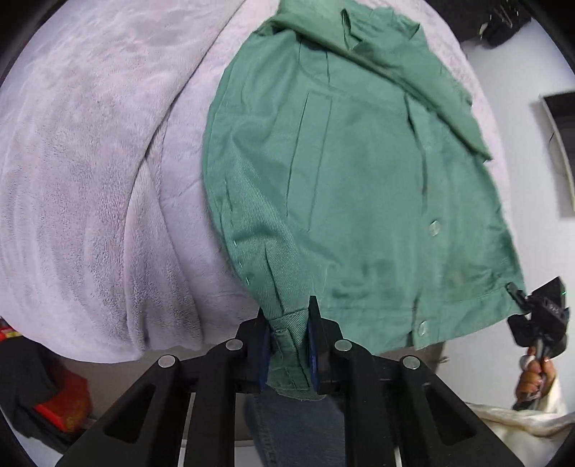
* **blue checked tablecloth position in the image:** not in frame
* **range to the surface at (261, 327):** 0.089 meters
